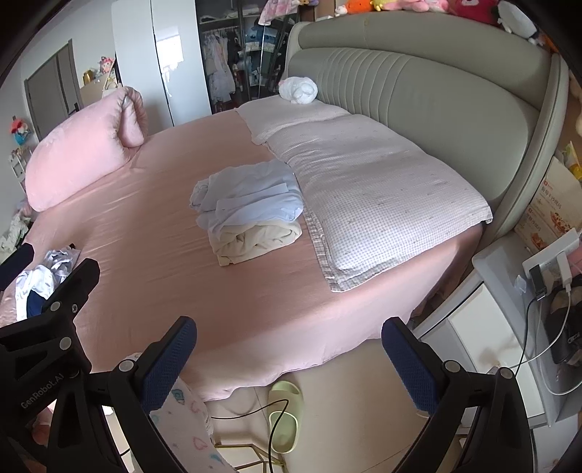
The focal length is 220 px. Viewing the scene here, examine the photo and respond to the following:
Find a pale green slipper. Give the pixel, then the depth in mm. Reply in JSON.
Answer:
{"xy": [286, 415], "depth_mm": 578}

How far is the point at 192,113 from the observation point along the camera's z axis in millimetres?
1721

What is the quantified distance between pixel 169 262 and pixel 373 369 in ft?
2.329

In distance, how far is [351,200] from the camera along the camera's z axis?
1.402ft

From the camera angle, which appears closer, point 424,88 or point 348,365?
point 424,88

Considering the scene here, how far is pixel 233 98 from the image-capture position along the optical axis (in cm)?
178.6

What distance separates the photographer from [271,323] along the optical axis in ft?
1.147

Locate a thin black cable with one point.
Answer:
(255, 409)

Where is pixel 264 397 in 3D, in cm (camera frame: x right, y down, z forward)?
(-8.9, 48.2, 63.7)

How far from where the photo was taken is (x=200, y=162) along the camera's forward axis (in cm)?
72.9

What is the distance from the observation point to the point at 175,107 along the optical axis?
1.587 meters

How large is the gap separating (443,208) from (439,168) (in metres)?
0.139

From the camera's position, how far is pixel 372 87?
62.8 cm

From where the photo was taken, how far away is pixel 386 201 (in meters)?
0.408

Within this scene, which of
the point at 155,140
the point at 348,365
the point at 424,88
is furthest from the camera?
the point at 155,140

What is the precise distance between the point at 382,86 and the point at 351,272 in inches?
27.08

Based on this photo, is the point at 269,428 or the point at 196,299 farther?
the point at 269,428

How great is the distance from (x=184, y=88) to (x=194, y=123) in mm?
901

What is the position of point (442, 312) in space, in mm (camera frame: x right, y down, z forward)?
(412, 160, 497)
